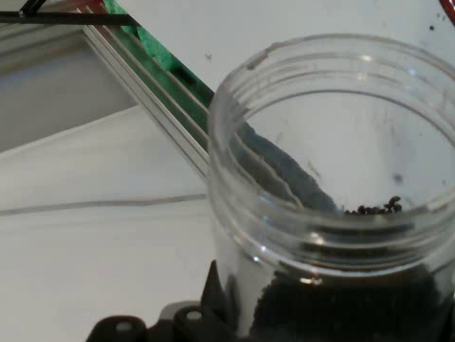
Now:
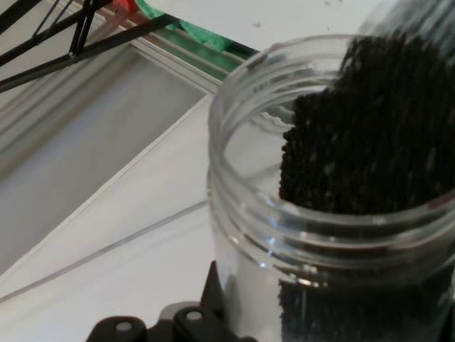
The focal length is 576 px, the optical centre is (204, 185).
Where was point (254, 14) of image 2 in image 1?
[211, 47]
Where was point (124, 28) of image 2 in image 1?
[81, 12]
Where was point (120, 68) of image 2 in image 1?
[63, 48]
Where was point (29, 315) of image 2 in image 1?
out of view
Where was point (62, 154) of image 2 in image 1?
out of view
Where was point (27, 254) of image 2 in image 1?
out of view
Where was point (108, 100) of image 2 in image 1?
[40, 73]
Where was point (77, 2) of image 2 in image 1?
out of view
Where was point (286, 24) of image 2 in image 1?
[236, 67]
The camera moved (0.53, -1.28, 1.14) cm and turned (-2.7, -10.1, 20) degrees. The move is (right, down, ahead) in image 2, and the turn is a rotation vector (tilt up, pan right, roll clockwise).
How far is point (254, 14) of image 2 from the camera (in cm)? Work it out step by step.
Match in image 1: (211, 47)
Lens distortion: small
Without the rotation = (211, 47) rotated by (2.7, 10.1, -20) degrees = (258, 5)
Shift in y = 5 - 14 = -9 px, too small to triangulate
Estimated depth ~ 57.5 cm
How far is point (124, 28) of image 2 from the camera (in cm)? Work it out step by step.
Match in image 1: (81, 12)
Lens distortion: small
Without the rotation = (81, 12) rotated by (2.7, 10.1, -20) degrees = (126, 23)
Shift in y = 23 - 28 = -5 px, too small to triangulate
Estimated depth ~ 113.8 cm
